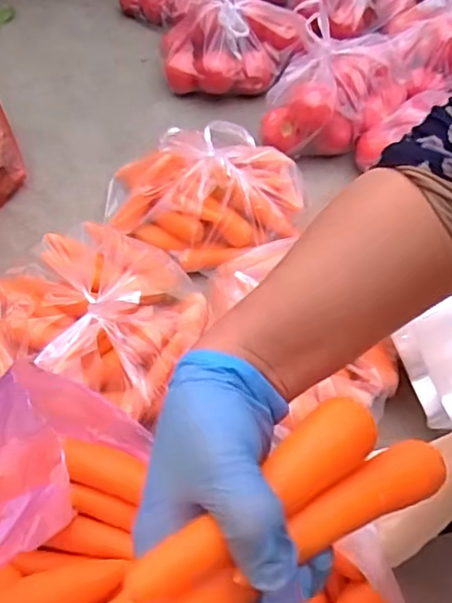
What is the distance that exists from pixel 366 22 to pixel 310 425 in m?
0.941

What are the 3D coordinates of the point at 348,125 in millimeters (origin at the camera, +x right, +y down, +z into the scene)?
(183, -263, 844)

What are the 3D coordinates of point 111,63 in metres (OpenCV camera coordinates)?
(-0.204, -0.425, 0.976)

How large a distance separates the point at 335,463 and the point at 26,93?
32.60 inches

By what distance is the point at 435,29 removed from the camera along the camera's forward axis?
90.3 centimetres

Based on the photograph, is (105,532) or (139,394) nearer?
(105,532)

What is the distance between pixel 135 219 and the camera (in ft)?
2.404

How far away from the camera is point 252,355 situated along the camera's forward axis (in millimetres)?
280

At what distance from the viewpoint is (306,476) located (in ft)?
0.832

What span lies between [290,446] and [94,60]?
2.975ft

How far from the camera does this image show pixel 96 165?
838 mm

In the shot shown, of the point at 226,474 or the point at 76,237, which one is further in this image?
the point at 76,237

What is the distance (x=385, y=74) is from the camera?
84.0 cm

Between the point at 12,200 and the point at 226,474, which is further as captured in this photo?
the point at 12,200

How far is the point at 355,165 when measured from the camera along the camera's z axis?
2.849ft

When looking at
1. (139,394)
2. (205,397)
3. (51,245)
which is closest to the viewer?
(205,397)

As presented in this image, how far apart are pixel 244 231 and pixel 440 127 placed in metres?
0.419

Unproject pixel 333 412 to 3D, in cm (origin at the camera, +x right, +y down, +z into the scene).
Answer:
(5.1, 5.3, 27.7)

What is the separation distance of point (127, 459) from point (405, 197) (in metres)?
0.272

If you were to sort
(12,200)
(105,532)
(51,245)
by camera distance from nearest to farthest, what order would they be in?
(105,532) → (51,245) → (12,200)

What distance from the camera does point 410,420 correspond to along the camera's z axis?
2.067ft

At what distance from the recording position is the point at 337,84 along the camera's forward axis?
2.695ft

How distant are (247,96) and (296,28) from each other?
12.9 centimetres
